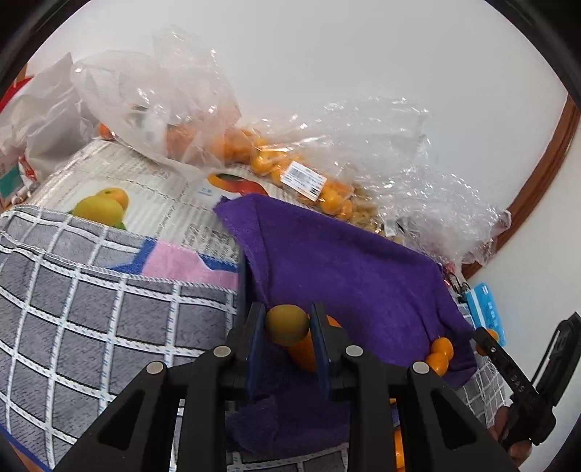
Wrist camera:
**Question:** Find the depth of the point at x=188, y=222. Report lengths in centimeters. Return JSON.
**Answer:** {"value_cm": 20}

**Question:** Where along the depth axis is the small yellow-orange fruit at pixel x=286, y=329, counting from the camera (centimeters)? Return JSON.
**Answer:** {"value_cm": 11}

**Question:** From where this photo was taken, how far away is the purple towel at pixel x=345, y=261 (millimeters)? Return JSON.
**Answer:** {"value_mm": 260}

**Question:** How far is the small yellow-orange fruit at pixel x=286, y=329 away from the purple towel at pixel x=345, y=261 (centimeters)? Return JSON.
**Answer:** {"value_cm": 17}

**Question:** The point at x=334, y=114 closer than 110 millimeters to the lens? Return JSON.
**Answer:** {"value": false}

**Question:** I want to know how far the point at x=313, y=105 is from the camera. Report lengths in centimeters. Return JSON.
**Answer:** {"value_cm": 27}

